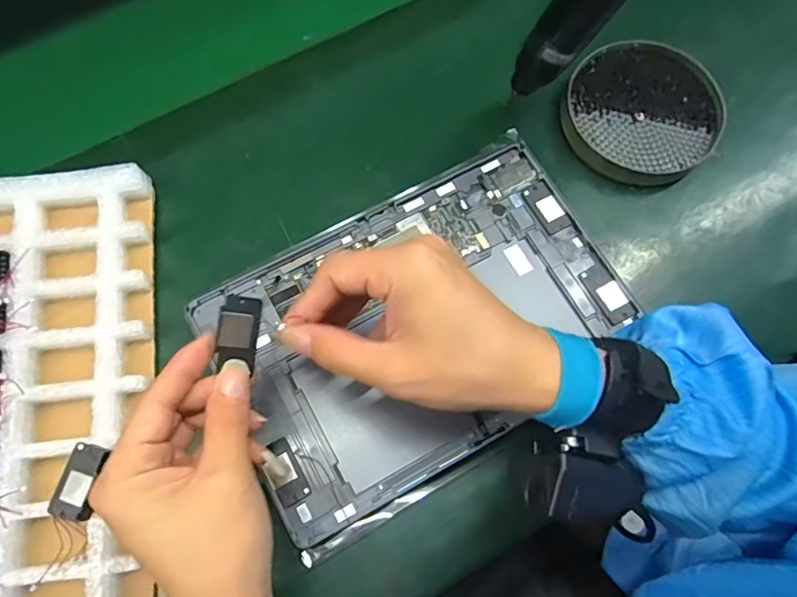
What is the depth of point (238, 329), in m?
0.26
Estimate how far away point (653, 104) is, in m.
0.38
